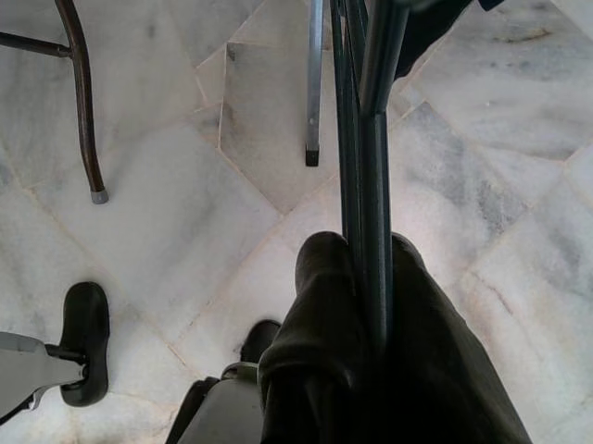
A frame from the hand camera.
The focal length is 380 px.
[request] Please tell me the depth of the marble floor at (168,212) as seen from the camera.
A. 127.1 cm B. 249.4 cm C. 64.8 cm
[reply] C. 64.8 cm
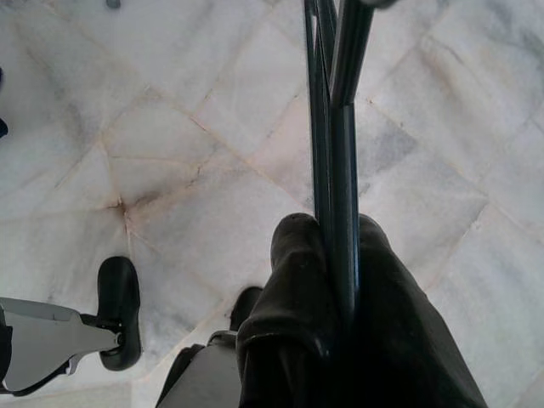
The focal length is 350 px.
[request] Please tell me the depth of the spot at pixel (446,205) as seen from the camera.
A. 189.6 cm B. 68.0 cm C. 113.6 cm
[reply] B. 68.0 cm
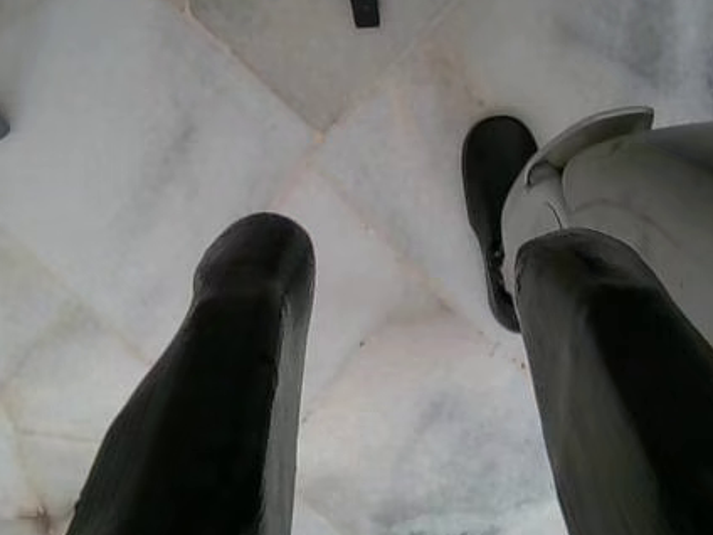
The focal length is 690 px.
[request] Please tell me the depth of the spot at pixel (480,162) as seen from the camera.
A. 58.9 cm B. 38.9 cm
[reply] A. 58.9 cm
